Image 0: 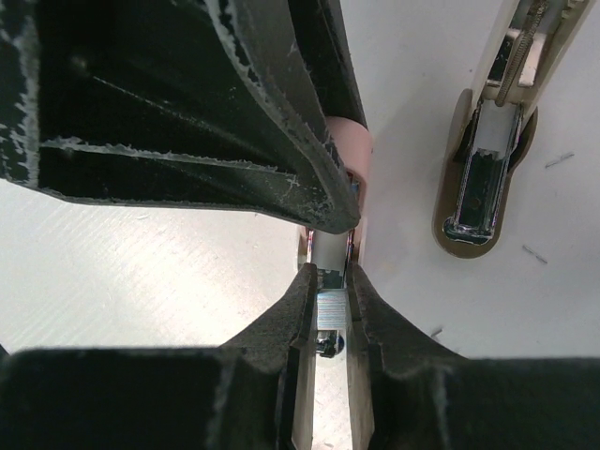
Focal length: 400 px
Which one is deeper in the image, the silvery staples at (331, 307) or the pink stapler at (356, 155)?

The more distant is the silvery staples.

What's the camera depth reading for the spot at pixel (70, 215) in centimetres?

Approximately 19.9 cm.

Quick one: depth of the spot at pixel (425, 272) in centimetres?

It's 17.0 cm away.

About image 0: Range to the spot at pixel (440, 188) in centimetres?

About 16.2 cm.

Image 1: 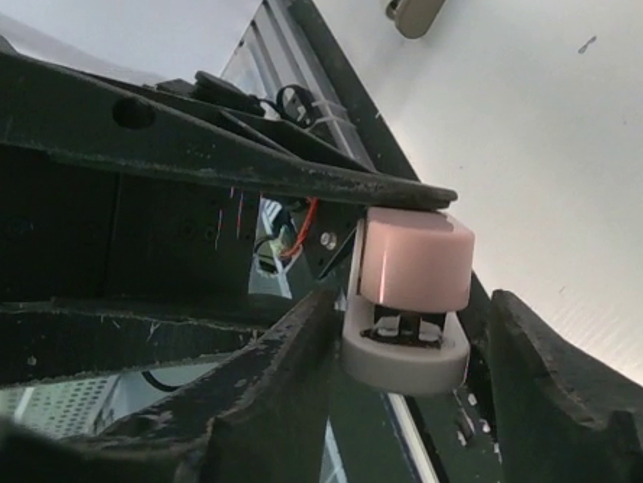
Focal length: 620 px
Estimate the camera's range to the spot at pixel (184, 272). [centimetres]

Approximately 19.6 cm.

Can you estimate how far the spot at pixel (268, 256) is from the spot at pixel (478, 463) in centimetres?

Around 29.3 cm.

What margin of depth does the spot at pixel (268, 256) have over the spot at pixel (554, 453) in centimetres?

50.6 cm farther.

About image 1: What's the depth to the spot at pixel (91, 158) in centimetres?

Somewhere near 15.3 cm.

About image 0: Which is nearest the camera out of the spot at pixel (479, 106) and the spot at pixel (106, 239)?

The spot at pixel (479, 106), I think.

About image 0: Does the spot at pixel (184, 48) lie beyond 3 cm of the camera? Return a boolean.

true

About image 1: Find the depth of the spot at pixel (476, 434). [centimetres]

The spot at pixel (476, 434) sits about 33.4 cm away.

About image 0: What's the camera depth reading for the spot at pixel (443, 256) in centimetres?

About 16.8 cm from the camera.

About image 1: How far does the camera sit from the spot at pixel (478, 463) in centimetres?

Depth: 32.7 cm.

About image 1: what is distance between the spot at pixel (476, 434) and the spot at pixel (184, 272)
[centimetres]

Looks like 21.0 cm.

